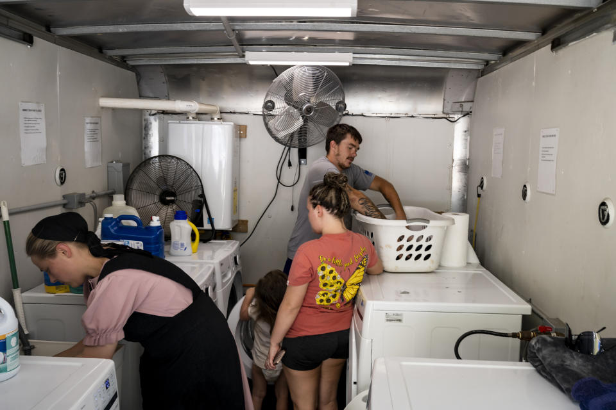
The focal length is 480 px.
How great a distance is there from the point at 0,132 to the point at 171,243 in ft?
3.82

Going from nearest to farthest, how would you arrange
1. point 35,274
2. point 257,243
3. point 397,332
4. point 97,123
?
point 397,332, point 35,274, point 97,123, point 257,243

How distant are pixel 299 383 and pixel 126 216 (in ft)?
4.37

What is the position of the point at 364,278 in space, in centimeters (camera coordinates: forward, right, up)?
(253, 30, -39)

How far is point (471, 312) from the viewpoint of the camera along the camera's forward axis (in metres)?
2.17

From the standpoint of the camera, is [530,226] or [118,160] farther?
[118,160]

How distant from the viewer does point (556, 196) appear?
2326 millimetres

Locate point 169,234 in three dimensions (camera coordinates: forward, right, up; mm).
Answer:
(3398, -978, -206)

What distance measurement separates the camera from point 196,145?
3.58 m

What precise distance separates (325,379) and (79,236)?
137cm

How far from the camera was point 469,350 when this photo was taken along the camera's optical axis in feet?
7.25

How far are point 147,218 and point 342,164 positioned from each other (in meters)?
1.39

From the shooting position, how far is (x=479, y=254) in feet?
11.5

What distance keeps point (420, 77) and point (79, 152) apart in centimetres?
256

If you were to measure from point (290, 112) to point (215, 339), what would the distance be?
191 centimetres

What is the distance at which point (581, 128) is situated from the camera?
2.13 m

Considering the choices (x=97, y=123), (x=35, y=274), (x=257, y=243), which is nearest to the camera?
(x=35, y=274)

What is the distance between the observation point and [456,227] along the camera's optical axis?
2.84m

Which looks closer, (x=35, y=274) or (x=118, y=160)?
(x=35, y=274)

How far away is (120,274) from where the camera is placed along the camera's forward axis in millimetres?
1648

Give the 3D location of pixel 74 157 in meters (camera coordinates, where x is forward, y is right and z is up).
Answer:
(2.99, -1.45, 0.29)

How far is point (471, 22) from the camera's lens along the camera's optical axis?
260 centimetres

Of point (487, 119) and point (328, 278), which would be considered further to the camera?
point (487, 119)
